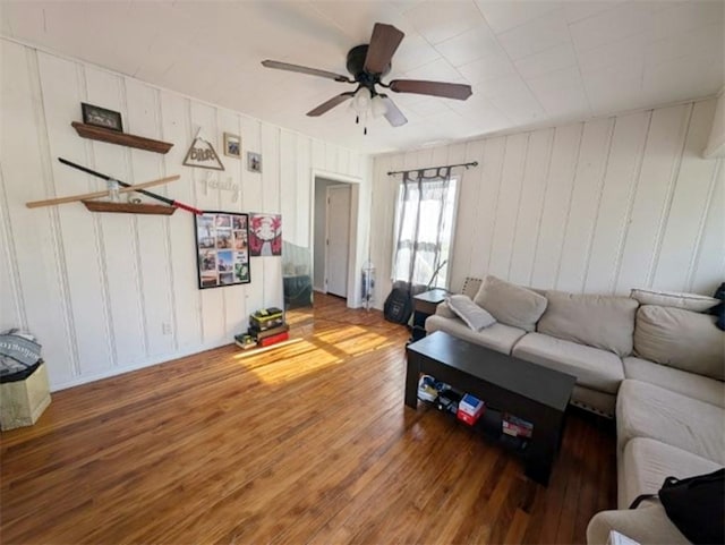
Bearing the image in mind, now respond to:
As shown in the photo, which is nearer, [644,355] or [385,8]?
[385,8]

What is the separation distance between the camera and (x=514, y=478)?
1590mm

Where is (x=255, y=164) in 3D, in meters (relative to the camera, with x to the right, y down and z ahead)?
(-1.19, -1.19, 3.04)

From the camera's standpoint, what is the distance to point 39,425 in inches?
71.6

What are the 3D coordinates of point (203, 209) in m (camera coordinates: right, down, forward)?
(-1.59, -0.63, 2.74)

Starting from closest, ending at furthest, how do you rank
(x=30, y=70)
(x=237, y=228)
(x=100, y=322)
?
(x=30, y=70), (x=100, y=322), (x=237, y=228)

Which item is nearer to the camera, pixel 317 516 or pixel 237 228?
pixel 317 516

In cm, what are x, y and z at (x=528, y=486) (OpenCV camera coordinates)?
(93, 120, 154)

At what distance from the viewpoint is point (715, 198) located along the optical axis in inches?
82.9

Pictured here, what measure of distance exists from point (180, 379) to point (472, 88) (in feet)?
11.2

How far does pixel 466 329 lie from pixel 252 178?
9.04 feet

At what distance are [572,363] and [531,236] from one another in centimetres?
143

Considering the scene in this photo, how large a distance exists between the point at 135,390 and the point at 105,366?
40 cm

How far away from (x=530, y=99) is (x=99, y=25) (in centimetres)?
300

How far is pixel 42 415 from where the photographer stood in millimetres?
1903

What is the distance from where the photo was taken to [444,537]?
1.27 meters

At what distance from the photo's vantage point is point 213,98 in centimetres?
251

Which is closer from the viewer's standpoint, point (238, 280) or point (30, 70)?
point (30, 70)

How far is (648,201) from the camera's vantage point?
7.73ft

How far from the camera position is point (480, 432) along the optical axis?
1813 mm

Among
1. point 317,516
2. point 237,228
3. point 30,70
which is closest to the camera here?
point 317,516

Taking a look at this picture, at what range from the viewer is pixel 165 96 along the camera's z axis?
240cm

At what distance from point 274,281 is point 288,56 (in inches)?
91.6
